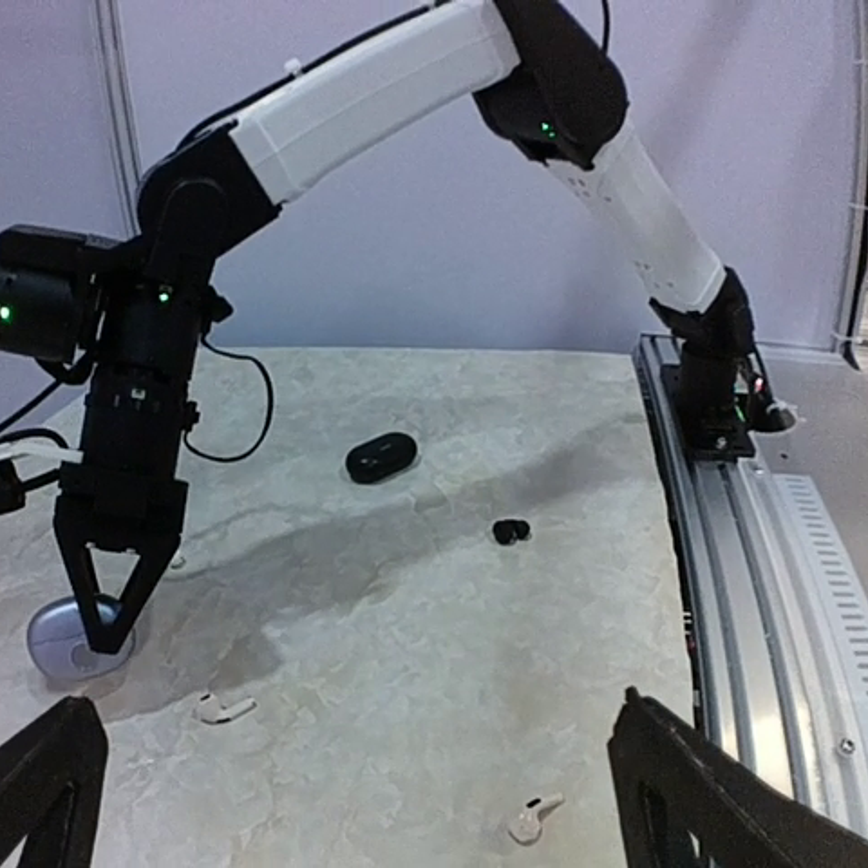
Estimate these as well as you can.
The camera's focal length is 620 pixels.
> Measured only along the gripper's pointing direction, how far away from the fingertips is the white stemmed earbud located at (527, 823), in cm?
approx. 7.7 cm
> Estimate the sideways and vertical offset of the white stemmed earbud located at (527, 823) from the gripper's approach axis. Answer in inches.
right 3.1 in and down 7.1 in
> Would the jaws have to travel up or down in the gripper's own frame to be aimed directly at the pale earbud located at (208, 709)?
down
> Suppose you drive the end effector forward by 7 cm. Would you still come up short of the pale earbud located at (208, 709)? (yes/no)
yes
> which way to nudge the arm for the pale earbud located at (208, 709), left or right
left
